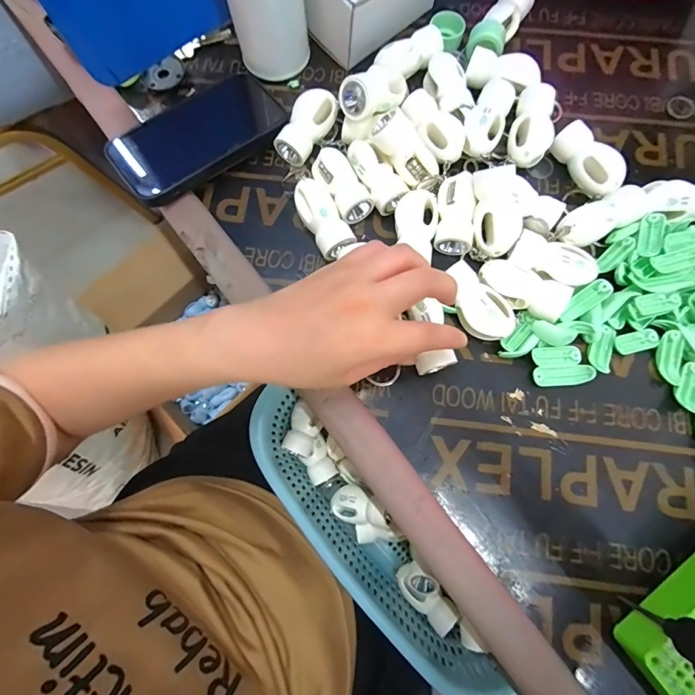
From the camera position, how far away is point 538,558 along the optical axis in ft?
0.87

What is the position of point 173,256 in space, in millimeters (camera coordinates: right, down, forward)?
(-414, -216, 892)

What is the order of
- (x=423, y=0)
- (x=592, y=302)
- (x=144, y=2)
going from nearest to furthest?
(x=592, y=302) → (x=144, y=2) → (x=423, y=0)

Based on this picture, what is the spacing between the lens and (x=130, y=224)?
1200 mm

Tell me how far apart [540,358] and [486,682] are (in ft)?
0.93

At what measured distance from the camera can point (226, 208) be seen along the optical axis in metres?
0.33

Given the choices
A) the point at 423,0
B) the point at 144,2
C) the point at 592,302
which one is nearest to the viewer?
the point at 592,302

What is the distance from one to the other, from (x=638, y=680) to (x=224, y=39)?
61.7 centimetres

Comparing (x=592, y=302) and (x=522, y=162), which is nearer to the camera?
(x=592, y=302)

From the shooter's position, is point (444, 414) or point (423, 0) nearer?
point (444, 414)

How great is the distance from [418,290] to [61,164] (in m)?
1.02

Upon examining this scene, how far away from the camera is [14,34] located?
620 mm

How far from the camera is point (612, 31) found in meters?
0.37

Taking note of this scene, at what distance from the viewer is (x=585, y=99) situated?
35.4 cm

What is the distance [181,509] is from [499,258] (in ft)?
1.13

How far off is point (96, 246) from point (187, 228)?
1101 millimetres

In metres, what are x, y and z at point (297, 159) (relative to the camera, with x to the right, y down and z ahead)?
(-0.043, -0.165, 0.329)

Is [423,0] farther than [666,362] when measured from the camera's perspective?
Yes

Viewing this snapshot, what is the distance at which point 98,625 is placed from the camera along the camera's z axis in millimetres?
206

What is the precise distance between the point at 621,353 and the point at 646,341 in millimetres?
24

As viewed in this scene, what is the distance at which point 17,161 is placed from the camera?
3.381ft

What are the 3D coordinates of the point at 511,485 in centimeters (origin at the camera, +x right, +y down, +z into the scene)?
(12.1, 10.2, 27.7)

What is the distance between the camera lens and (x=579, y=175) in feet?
1.04
